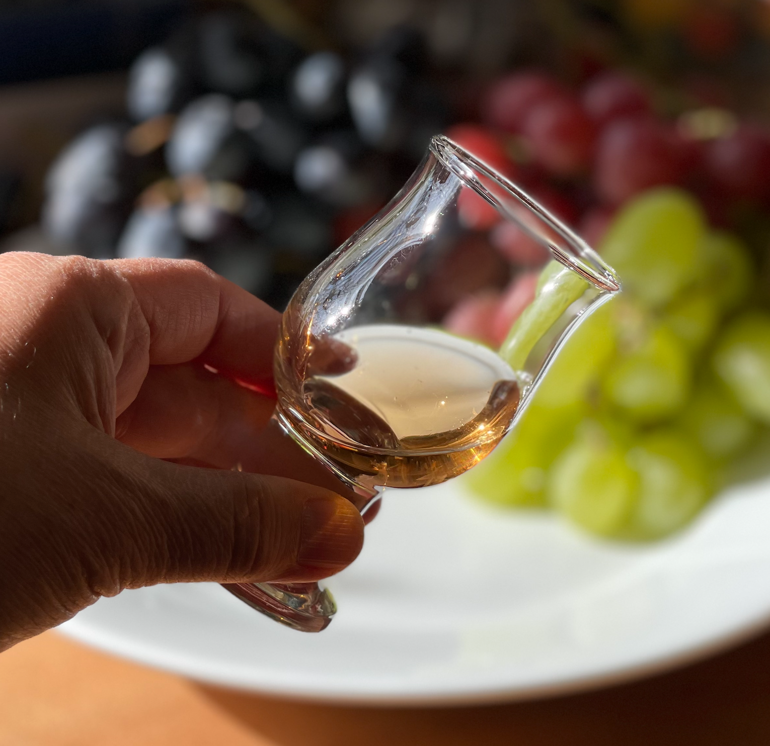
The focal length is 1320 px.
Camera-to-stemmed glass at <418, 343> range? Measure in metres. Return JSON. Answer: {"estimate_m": 0.280}
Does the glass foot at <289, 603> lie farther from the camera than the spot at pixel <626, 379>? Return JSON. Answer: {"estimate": false}
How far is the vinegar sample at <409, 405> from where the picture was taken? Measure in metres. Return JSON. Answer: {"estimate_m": 0.265}
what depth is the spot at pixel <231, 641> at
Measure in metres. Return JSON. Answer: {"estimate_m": 0.323}
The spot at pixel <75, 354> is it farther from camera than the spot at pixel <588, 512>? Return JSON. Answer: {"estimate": false}
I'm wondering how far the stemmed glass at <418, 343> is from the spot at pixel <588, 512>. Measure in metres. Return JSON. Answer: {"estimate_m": 0.118}
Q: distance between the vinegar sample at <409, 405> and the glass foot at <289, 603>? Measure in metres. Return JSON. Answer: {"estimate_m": 0.047}
